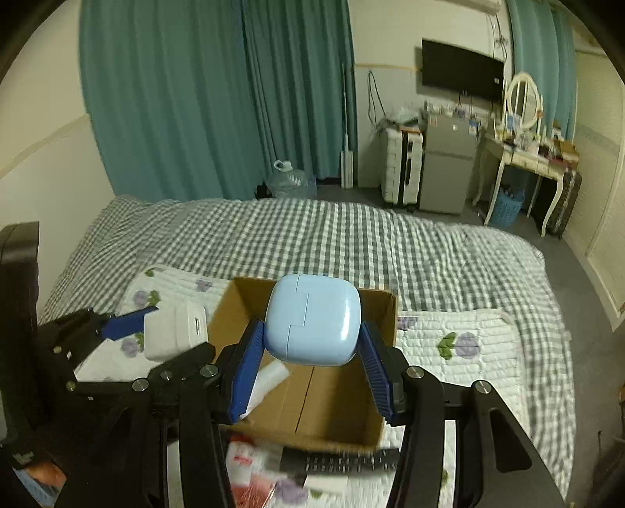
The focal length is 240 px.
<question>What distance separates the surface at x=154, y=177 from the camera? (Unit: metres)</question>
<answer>1.061 m.</answer>
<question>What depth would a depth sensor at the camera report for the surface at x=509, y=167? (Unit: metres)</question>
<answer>1.406 m.</answer>
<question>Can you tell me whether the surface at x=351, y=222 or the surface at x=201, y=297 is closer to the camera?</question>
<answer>The surface at x=201, y=297.</answer>
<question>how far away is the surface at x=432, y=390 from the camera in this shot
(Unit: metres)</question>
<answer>0.063 m.</answer>
